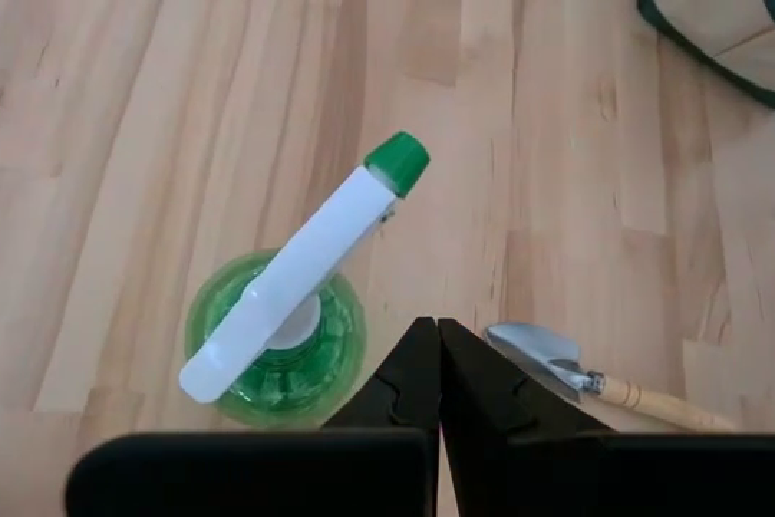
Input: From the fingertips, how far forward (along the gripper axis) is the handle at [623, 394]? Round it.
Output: 15 centimeters
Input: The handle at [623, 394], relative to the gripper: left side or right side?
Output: Right
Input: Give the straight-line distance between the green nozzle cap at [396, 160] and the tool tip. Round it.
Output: 5 centimeters
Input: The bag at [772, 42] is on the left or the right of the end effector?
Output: Right
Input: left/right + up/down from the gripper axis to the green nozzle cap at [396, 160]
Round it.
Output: 1 centimeter left; 4 centimeters up
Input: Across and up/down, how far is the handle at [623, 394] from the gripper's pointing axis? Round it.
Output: 13 centimeters right, then 12 centimeters down
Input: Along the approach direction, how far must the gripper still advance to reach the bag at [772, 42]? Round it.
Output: 30 centimeters
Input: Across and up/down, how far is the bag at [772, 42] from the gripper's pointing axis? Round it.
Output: 28 centimeters right, then 9 centimeters up
